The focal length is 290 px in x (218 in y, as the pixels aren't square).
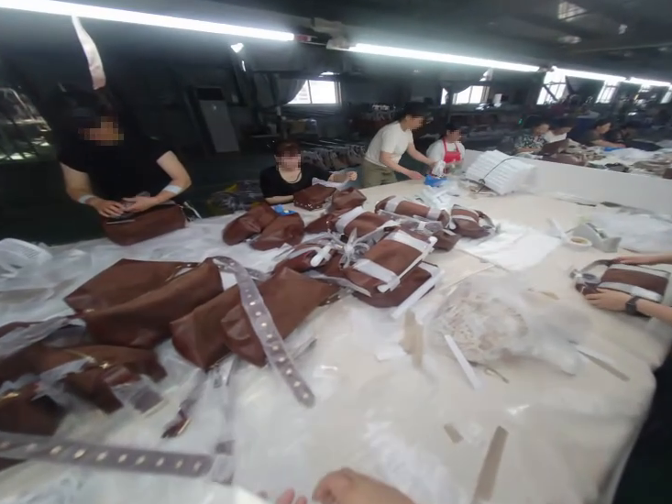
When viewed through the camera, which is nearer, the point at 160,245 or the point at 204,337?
the point at 204,337

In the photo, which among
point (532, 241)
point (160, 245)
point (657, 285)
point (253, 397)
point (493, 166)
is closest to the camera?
point (253, 397)

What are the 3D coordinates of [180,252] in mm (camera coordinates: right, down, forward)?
(-677, -7, 1433)

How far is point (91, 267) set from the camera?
140.0 cm

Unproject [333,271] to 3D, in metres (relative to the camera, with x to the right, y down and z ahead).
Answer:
(-0.002, 0.088, 1.009)

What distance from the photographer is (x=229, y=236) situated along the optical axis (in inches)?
57.83

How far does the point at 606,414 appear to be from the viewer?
0.604 meters

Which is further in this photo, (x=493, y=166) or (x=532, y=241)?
(x=493, y=166)

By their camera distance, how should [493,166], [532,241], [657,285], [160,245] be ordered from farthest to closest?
[493,166], [160,245], [532,241], [657,285]

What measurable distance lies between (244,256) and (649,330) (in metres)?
1.523

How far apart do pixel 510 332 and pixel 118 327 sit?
1.008m

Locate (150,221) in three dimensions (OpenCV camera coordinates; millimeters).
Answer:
(-921, -220, 1626)

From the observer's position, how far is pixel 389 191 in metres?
2.221

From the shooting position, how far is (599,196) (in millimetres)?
1573

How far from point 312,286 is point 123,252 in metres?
0.957

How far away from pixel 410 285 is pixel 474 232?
0.605m

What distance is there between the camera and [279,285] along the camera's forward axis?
0.896 meters

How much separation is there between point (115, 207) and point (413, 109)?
6.754 ft

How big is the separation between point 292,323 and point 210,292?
30.6 cm

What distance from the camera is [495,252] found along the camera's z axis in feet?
4.074

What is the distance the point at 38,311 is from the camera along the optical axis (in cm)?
111.4

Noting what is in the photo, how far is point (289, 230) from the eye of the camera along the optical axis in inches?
55.07
